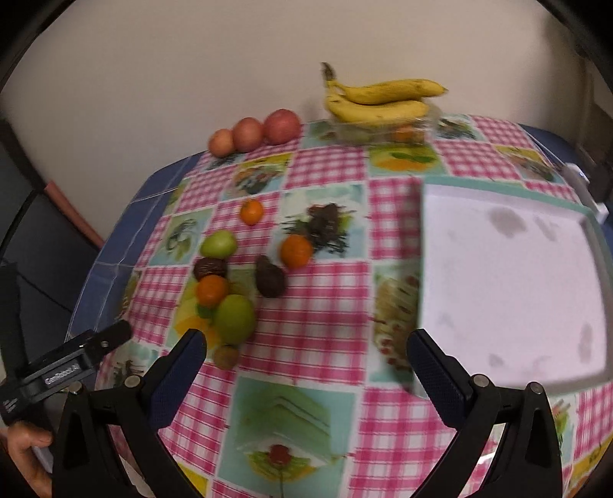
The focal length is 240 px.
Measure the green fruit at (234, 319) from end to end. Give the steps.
Physical size ~ 4.6 cm
Opposite edges: (225, 297), (244, 341)
Size in pixels = sqrt((244 - 225)**2 + (341 - 297)**2) = 48 px
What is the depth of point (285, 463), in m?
0.146
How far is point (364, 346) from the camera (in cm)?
19.0
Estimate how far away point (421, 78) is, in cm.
31.8
